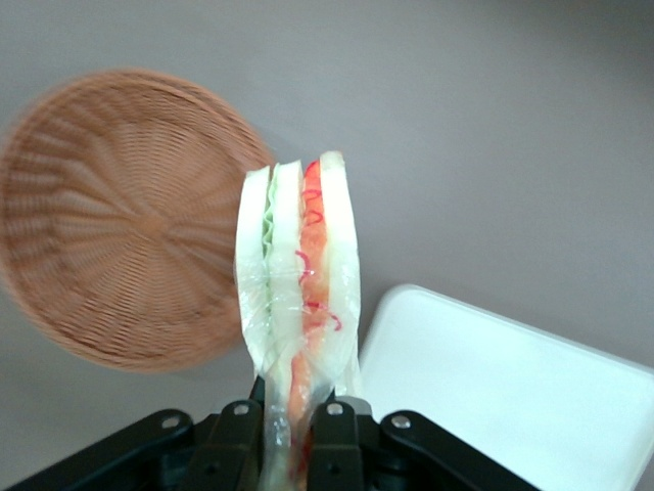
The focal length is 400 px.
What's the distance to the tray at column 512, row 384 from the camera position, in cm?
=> 46.8
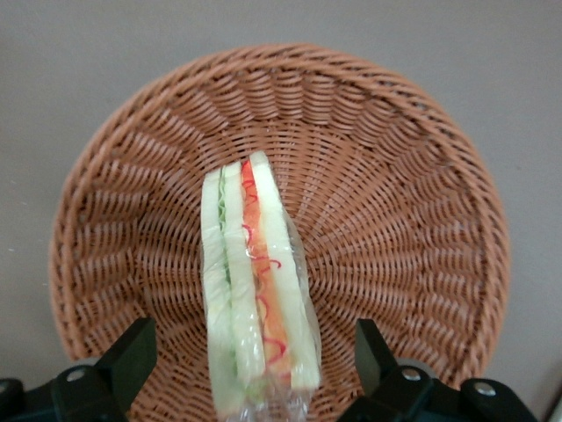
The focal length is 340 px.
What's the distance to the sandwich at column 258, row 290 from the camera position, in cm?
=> 16.6
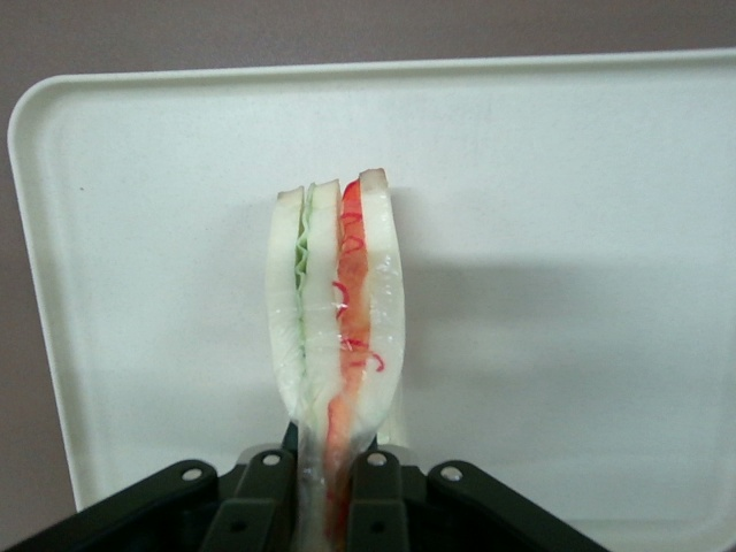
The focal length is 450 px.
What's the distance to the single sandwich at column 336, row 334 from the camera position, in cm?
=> 13.9
